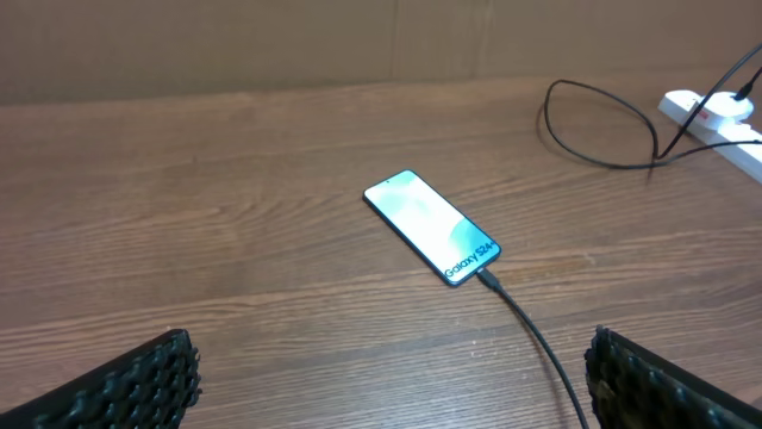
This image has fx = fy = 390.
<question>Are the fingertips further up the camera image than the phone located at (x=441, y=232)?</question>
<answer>No.</answer>
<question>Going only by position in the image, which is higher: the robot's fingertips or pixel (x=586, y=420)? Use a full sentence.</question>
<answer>In the image, the robot's fingertips appear higher than pixel (x=586, y=420).</answer>
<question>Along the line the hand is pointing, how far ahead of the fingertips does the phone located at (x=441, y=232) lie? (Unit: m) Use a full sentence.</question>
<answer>Along the gripper's pointing direction, the phone located at (x=441, y=232) lies ahead of the fingertips by 0.299 metres.</answer>
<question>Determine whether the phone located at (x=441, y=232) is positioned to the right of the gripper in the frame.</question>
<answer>Yes.</answer>
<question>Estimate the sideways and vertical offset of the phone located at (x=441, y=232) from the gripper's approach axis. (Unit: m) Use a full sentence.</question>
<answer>To center the phone located at (x=441, y=232) on the tool axis, the gripper moves 0.064 metres to the right and 0.130 metres down.</answer>
